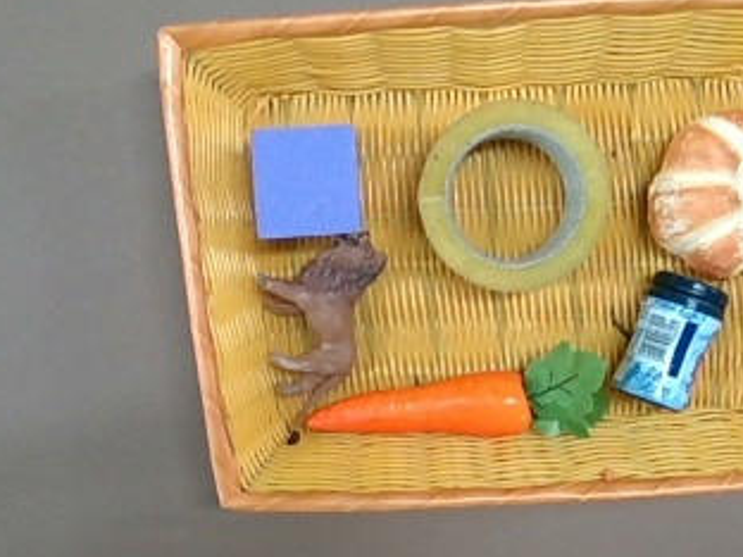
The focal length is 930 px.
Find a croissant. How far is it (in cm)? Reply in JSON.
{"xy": [715, 196], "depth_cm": 53.5}
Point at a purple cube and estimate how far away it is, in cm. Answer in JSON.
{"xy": [303, 182], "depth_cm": 51.5}
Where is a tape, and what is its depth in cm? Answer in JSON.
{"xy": [517, 196], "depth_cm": 58.2}
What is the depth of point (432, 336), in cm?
59.5
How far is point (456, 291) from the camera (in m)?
0.590
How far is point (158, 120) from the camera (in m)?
0.581
